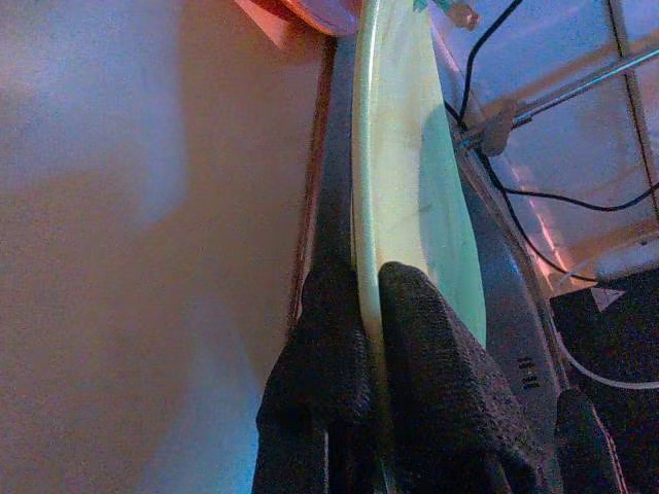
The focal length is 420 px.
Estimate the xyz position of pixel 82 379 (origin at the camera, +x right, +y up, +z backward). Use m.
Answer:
(-0.057, -0.029, -0.096)

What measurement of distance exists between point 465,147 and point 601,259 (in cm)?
32.3

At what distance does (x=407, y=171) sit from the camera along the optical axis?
0.164m

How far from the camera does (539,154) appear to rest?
0.619 metres

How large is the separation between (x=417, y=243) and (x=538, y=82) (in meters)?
0.477

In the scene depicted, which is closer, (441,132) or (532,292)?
(441,132)

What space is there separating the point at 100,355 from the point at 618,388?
2.171 ft

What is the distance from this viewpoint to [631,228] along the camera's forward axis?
709 millimetres

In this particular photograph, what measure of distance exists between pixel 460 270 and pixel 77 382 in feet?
0.604

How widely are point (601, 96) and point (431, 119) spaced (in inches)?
19.11

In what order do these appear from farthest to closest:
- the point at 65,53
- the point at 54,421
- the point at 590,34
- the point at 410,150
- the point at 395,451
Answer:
the point at 590,34 > the point at 410,150 > the point at 65,53 > the point at 54,421 > the point at 395,451

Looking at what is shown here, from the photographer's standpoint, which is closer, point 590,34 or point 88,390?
point 88,390

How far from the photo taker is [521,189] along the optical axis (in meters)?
0.671

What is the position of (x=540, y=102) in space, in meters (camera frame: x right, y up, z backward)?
(0.255, 0.181, -0.498)

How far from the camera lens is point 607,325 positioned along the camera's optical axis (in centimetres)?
61.1

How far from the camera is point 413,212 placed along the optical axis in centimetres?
17.0

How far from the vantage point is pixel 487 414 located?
57 millimetres

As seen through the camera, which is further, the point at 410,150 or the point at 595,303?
the point at 595,303

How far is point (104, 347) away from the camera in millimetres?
102

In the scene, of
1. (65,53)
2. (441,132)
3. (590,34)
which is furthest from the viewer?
(590,34)

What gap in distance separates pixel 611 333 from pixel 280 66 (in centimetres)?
61.6

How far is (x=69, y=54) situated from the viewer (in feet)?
0.398

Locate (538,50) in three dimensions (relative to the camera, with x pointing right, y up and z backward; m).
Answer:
(0.255, 0.246, -0.502)
